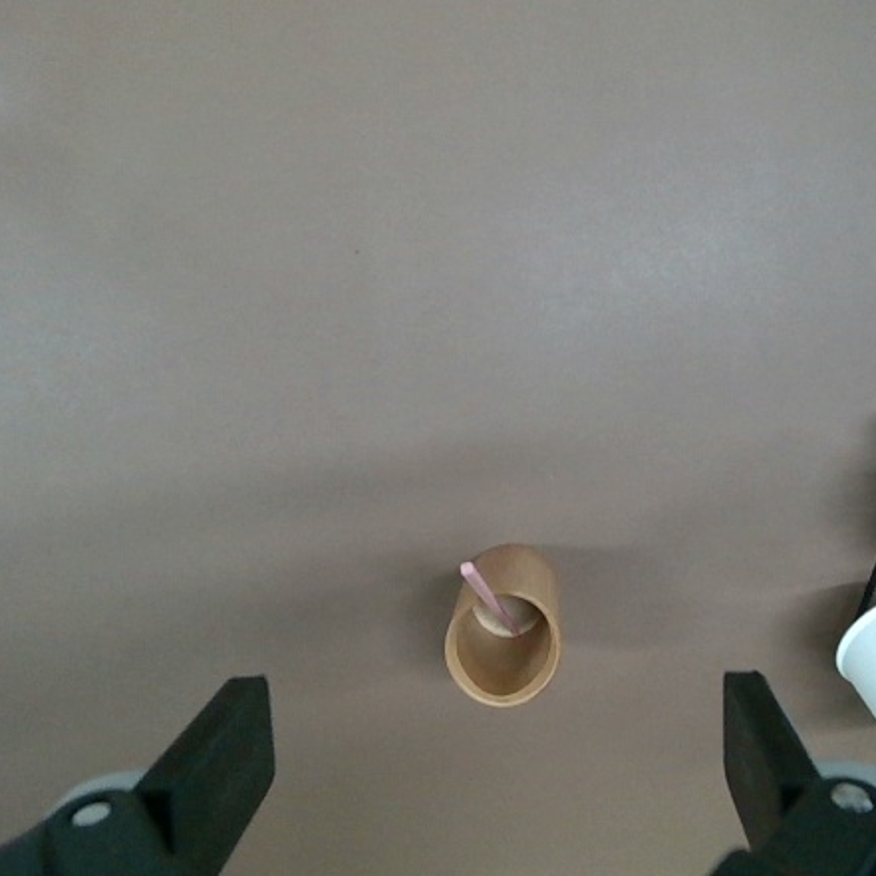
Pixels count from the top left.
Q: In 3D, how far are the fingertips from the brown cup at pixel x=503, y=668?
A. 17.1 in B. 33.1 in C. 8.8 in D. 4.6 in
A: A
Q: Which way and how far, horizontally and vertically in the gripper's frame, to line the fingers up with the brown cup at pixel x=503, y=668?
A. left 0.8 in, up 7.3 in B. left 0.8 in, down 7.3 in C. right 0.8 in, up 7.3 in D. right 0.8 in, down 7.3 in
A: B
